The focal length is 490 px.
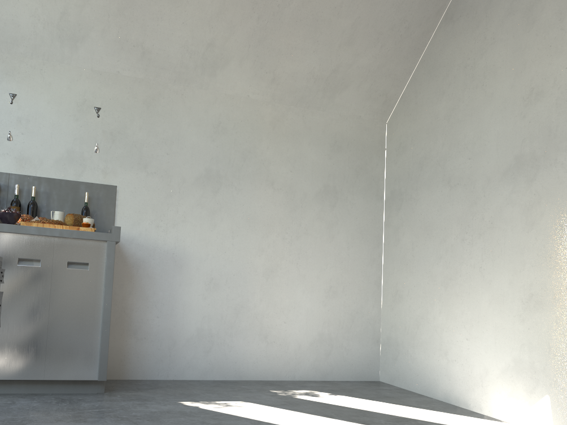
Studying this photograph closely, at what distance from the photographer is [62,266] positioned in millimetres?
2980

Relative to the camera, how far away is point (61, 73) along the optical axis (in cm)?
366

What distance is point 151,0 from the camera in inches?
141

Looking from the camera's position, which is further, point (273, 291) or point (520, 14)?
point (273, 291)

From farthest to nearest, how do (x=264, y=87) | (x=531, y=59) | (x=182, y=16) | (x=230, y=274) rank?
(x=264, y=87) > (x=230, y=274) > (x=182, y=16) > (x=531, y=59)

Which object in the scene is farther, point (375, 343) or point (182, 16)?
point (375, 343)

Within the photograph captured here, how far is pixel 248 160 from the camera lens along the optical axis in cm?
420

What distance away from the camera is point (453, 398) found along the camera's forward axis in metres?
3.65

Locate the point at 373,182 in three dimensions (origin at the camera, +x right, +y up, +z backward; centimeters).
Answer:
(81, 27, -468)

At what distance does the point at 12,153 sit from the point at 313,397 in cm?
279

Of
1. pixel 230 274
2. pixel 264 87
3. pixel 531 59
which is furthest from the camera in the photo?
pixel 264 87

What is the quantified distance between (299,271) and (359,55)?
6.10 ft

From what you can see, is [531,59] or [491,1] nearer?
[531,59]

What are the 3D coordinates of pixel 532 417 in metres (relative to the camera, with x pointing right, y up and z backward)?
(1.47, -1.24, -3.08)

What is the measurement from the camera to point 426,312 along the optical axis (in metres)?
4.02

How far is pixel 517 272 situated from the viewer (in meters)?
3.32

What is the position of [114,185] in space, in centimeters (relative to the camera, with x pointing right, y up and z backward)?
(-129, 21, -370)

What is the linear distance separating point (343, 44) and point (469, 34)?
0.91m

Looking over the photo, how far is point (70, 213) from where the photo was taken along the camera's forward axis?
354 cm

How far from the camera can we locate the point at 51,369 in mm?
2863

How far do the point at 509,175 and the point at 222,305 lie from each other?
225 cm

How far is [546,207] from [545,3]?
129 cm

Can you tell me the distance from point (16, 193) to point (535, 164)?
3.45 meters
